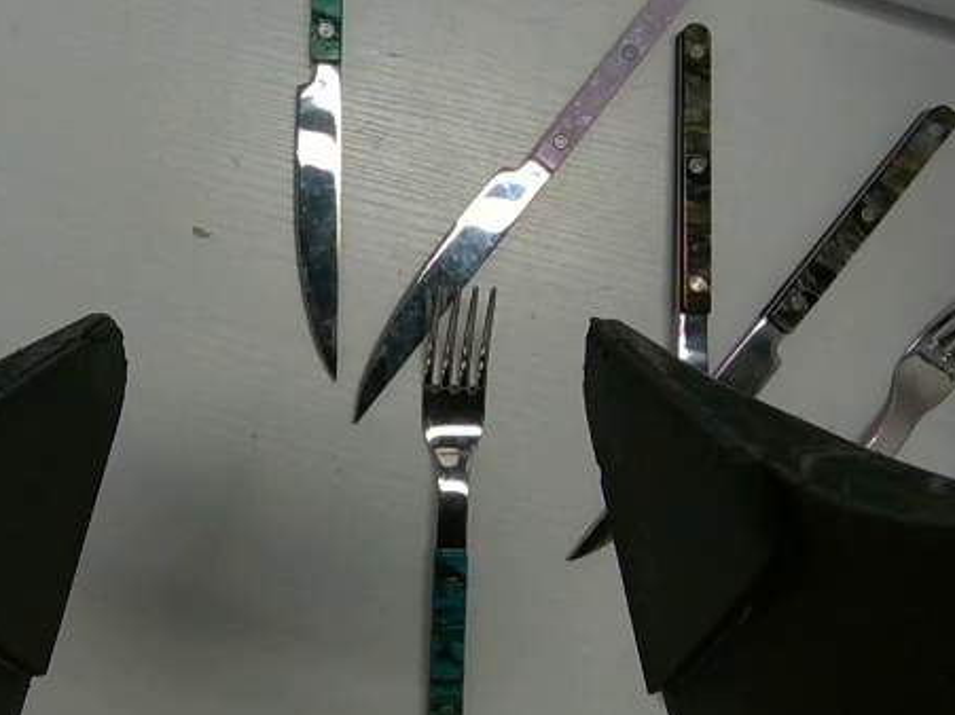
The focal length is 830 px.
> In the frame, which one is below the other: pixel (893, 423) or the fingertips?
pixel (893, 423)
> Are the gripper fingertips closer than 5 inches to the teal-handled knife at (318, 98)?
no
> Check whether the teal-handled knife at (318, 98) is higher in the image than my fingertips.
yes
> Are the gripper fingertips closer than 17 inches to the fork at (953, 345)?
yes
